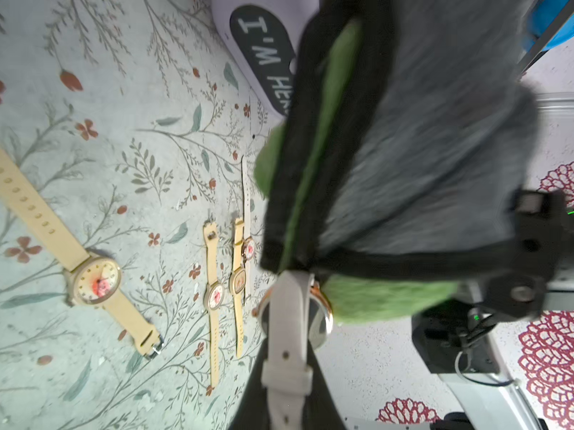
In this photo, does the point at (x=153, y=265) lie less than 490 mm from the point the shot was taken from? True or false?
true

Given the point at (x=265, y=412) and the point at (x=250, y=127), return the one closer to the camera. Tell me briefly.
That's the point at (x=265, y=412).

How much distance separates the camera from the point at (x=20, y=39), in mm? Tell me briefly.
It's 127 mm away.

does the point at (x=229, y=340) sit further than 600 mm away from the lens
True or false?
false

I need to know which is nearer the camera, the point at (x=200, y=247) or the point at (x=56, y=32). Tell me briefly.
the point at (x=56, y=32)

